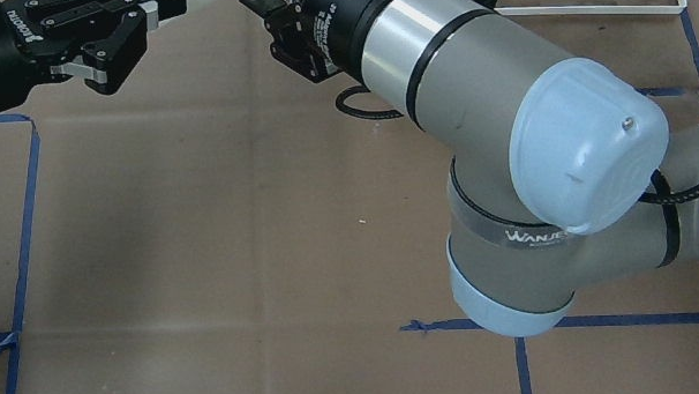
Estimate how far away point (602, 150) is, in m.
0.36
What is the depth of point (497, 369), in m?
0.76
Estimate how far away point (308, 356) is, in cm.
77.3
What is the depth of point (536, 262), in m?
0.44
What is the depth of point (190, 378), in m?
0.77
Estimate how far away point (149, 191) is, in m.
0.85
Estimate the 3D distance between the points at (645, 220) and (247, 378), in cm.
43.0
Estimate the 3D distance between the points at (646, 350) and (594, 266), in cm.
38.1
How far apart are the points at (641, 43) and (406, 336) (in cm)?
42.5
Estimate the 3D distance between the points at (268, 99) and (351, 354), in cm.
28.3
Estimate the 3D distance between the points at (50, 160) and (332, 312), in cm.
34.0
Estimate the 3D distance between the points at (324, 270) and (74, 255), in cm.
25.6
